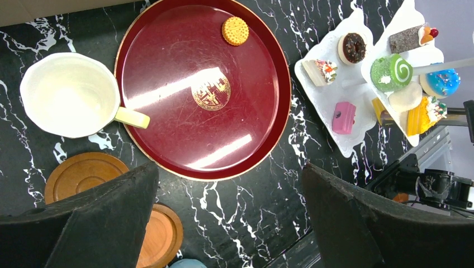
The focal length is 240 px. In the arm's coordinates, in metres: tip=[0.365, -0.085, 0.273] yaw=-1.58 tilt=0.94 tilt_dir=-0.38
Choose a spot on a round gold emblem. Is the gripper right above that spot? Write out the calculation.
Round gold emblem: at (211, 91)
Going straight down, the gripper lands at: (156, 143)
Error right in the picture ≈ 0.089 m
Error up in the picture ≈ 0.087 m
Picture right, in the arm's axes = (cos(yaw), sin(yaw)) = (cos(-1.58), sin(-1.58)) = (-0.009, -1.000)
Picture up, in the arm's axes = (-sin(yaw), cos(yaw)) = (1.000, -0.009)
Move = error right · picture right + error up · picture up = 0.089 · (-0.009, -1.000) + 0.087 · (1.000, -0.009) = (0.086, -0.090) m
Goal = tip + move = (0.365, -0.085) + (0.086, -0.090) = (0.451, -0.175) m
Length of the move = √(0.086² + (-0.090)²) = 0.124 m
Lined up (within 0.02 m)? 0.124 ≥ 0.02, so no
